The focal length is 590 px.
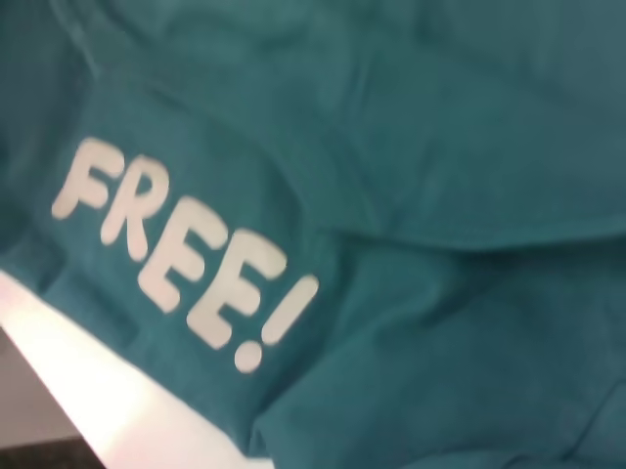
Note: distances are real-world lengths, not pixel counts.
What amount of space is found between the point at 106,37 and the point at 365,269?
221 mm

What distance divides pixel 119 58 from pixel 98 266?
12.6 centimetres

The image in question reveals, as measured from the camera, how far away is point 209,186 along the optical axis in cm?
31.2

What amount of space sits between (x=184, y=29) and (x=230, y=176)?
0.10 meters

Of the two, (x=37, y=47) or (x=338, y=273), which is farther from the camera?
(x=37, y=47)

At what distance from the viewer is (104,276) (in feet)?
1.09

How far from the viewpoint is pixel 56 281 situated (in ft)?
1.13

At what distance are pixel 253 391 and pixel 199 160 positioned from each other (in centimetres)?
12.4

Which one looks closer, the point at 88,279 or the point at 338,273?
the point at 338,273

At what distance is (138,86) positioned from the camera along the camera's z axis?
346 millimetres

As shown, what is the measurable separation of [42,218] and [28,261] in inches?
1.06

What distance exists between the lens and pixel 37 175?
36.7 cm

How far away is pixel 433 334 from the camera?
0.880 ft

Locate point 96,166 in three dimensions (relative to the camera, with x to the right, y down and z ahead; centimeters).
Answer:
(-12.9, -4.0, 34.5)

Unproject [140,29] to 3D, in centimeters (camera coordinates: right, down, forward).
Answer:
(-10.7, -12.4, 35.8)

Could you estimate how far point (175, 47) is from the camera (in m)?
0.35

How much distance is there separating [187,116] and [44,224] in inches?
4.49

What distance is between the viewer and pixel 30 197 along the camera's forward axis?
1.197 feet

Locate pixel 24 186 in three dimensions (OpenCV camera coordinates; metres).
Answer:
(-0.181, -0.031, 0.367)

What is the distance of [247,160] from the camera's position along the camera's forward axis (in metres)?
0.31
